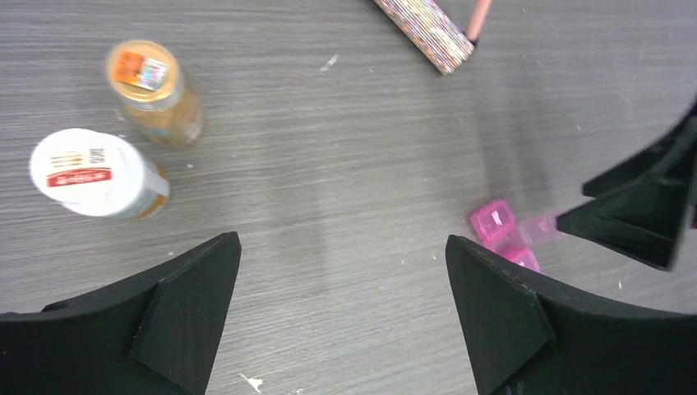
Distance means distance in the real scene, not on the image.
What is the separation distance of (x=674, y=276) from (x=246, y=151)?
1.773 feet

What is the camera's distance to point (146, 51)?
0.676ft

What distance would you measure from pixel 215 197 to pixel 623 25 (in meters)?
0.552

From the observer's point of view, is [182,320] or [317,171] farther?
[317,171]

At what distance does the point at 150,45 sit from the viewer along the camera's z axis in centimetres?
20.7

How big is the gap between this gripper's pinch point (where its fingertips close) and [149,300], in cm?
8.0

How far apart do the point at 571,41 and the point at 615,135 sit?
12.9 centimetres

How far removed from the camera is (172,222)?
0.287 m

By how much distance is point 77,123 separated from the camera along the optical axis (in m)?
0.274

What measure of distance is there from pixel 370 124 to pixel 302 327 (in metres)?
0.197

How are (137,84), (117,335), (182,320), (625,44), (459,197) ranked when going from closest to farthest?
(117,335), (182,320), (137,84), (459,197), (625,44)

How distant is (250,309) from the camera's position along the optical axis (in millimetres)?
298

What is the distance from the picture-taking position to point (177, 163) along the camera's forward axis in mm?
292

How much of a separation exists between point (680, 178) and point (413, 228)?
7.80 inches

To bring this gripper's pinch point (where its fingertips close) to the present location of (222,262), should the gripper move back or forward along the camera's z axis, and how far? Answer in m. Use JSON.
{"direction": "back", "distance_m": 0.020}

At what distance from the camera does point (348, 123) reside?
339 mm

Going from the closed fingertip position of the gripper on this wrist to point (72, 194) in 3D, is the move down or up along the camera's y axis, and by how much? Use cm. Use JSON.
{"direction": "up", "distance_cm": 2.0}

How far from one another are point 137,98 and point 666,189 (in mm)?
336

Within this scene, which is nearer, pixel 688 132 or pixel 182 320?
pixel 182 320

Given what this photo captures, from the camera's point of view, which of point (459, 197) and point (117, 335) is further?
point (459, 197)

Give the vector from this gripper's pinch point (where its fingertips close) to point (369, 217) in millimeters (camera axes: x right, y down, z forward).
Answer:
(23, 0, 187)

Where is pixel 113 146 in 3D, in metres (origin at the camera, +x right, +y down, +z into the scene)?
(-0.125, -0.027, 0.187)

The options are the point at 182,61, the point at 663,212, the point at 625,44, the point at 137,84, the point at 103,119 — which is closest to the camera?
the point at 137,84

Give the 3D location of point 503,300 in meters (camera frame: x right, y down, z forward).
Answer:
(0.042, 0.028, 0.096)

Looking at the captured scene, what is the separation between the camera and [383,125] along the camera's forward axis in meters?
0.349

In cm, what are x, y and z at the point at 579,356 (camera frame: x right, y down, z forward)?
(4.3, 2.9, 6.5)

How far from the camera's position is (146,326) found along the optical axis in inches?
3.17
